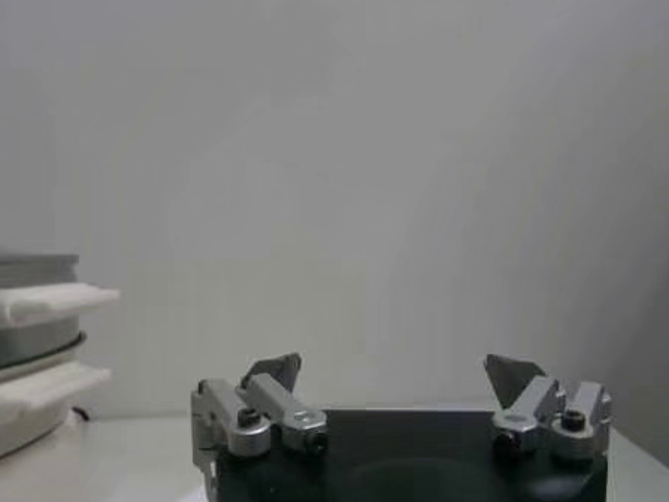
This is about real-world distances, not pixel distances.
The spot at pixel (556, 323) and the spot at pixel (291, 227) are 39.1 centimeters apart.
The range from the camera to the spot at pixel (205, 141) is 67.1 centimeters.
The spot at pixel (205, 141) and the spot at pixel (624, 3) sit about 60.8 centimeters from each other.
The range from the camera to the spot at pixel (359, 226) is 66.8 centimeters.
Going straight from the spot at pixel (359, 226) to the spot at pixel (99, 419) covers 43.9 centimeters.
